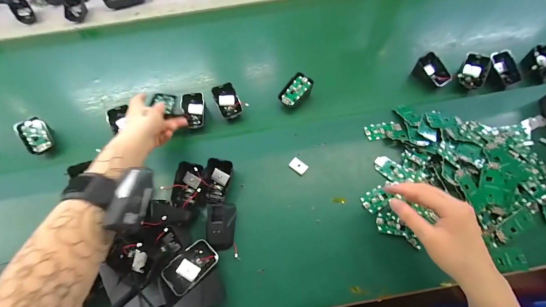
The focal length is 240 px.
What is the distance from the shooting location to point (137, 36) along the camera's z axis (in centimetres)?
59.6

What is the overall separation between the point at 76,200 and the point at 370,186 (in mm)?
400

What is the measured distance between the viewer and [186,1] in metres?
0.679

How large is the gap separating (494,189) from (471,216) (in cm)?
16.0

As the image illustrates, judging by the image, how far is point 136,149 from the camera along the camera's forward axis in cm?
32.8

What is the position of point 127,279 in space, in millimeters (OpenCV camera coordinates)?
(-200, 172, 331)

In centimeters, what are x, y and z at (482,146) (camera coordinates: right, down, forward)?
(34.5, -1.1, 39.9)

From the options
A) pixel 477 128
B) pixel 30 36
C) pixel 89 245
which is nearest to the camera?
pixel 89 245

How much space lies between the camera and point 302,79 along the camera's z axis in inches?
18.84

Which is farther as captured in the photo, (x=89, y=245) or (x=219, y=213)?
(x=219, y=213)

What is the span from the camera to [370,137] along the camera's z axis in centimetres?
44.1

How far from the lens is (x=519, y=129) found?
43.9cm

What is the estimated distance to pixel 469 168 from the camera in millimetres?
381

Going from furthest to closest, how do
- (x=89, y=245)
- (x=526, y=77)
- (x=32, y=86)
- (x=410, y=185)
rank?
1. (x=32, y=86)
2. (x=526, y=77)
3. (x=410, y=185)
4. (x=89, y=245)

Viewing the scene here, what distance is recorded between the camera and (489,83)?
1.649ft

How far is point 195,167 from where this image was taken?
0.378 metres

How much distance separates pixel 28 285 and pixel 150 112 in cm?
23.3

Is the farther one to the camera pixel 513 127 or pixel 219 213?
pixel 513 127

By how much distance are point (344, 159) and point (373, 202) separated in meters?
0.086

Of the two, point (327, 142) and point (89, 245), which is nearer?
point (89, 245)

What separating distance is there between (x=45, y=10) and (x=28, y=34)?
0.308 ft

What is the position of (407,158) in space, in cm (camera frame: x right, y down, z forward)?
(23.0, 0.8, 41.6)

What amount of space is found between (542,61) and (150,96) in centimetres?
77.6
